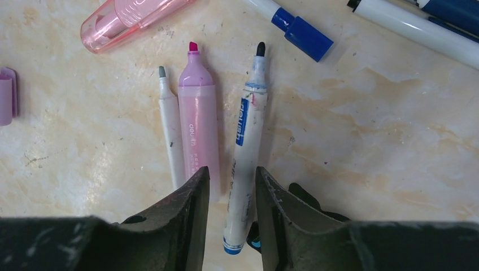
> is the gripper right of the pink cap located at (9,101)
yep
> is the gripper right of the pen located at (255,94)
nope
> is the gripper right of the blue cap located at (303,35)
nope
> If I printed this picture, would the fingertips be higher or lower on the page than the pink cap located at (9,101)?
The fingertips are lower in the picture.
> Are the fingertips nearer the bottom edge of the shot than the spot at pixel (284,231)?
Nope.
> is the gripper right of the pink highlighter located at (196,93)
yep
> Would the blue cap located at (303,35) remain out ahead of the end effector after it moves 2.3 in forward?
nope
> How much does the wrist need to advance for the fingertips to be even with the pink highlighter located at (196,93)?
About 0.032 m, forward only.
